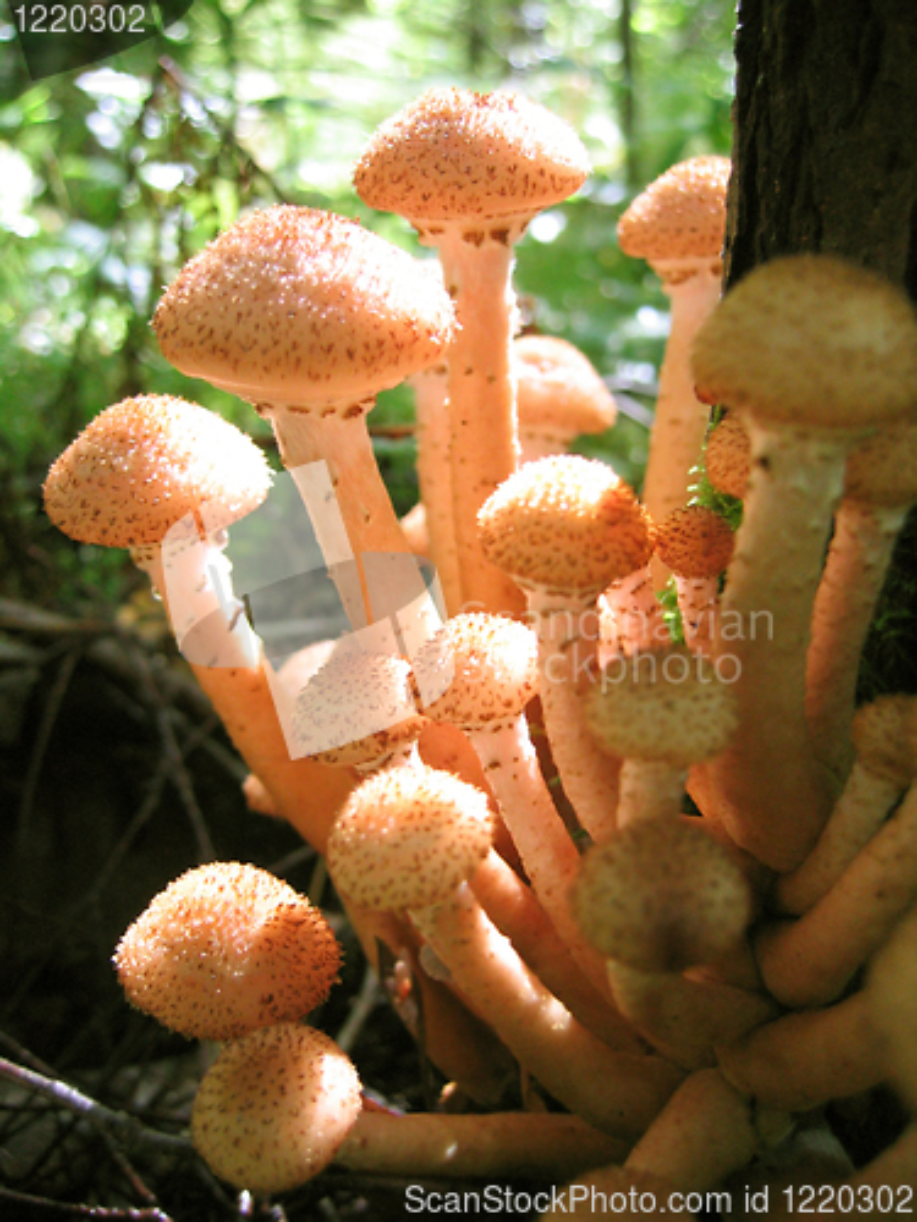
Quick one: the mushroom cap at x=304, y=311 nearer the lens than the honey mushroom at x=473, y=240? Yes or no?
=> yes
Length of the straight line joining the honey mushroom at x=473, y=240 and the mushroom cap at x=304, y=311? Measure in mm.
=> Best guess: 53mm.
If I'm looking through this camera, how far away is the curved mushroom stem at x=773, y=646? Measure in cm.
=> About 15.5cm.
